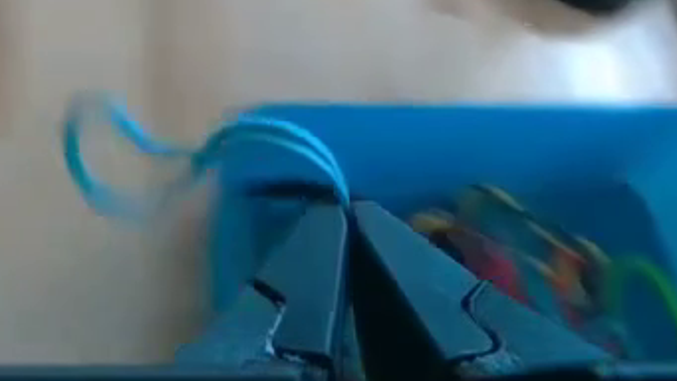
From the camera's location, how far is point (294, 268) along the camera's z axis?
0.079m

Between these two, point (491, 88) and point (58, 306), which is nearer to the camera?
point (58, 306)

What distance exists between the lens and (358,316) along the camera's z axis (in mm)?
99

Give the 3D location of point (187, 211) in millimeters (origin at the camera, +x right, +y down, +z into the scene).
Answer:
(-58, 8, 246)

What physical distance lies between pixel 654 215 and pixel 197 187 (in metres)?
0.238

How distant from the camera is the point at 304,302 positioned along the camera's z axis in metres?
0.071

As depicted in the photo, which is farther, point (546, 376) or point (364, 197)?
point (364, 197)

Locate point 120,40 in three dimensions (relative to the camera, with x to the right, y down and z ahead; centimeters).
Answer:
(-9.1, -6.2, 25.9)

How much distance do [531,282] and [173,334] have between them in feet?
0.511

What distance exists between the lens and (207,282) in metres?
0.240

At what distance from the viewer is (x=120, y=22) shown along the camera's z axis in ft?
0.859

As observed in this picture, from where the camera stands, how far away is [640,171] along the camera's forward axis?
0.338 meters

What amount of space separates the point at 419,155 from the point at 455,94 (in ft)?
0.265

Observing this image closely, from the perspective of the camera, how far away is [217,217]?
0.796 ft

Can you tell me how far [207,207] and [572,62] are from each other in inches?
9.15

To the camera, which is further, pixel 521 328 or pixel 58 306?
pixel 58 306

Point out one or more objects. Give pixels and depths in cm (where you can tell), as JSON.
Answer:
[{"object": "blue rubber band", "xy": [171, 159]}, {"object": "bin", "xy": [501, 169], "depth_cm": 29.1}]

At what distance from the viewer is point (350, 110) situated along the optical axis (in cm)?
21.3
